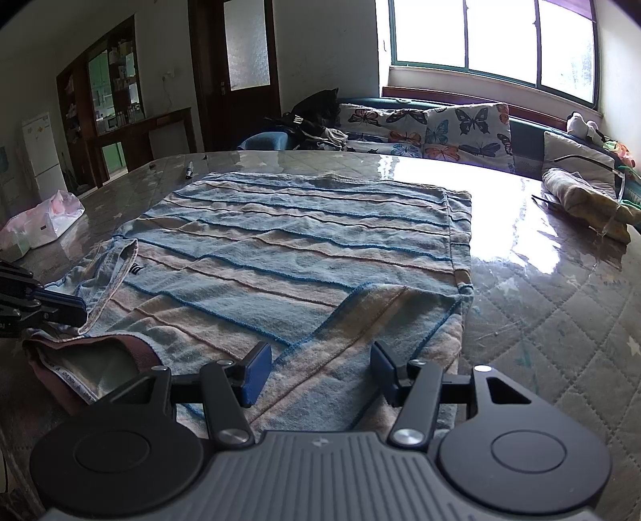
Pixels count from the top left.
1. Would you say the point at [565, 378] sits under 9 cm away from the camera? (yes/no)
no
2. How far does the camera sit from the point at [328, 400]?
Somewhere near 14.6 cm.
3. The point at [448, 307] vs the point at [379, 59], which is nearer the lens?
The point at [448, 307], I think.
4. Give the depth of the point at [235, 255] relative to the camera.
Roughly 27.3 cm from the viewpoint.
5. What's the distance from my viewpoint to the point at [324, 93]?
Somewhere near 175.1 cm.
6. Find the distance between the point at [272, 257] and the camera.
I'd say 26.9 cm.
